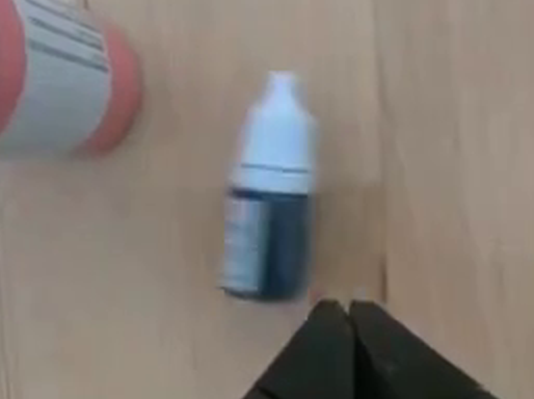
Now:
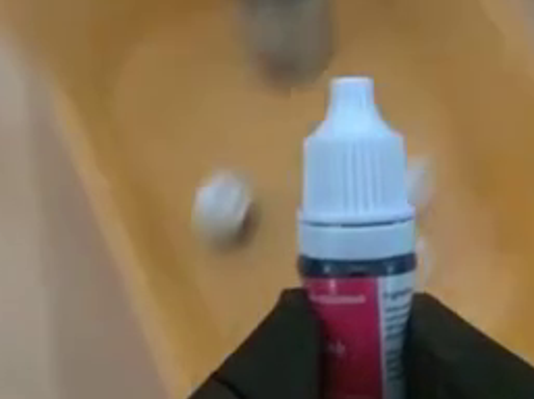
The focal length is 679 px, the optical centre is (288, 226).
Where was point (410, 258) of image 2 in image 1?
moved
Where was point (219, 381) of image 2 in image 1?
on the gripper
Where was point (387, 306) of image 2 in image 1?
moved
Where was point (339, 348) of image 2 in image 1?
moved
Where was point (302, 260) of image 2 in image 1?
moved
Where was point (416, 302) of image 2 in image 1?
on the gripper
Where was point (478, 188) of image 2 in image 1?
out of view
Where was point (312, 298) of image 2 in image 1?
on the gripper
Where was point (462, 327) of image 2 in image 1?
on the gripper
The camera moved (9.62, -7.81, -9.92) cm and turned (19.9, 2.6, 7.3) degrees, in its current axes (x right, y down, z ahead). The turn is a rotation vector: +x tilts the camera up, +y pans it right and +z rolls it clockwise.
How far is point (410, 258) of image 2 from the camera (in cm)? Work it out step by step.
In image 1: it moved, so can't triangulate
Estimated depth ≈ 9.8 cm
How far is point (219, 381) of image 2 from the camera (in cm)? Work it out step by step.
In image 1: it moves with the camera, so can't triangulate
Estimated depth ≈ 7.6 cm
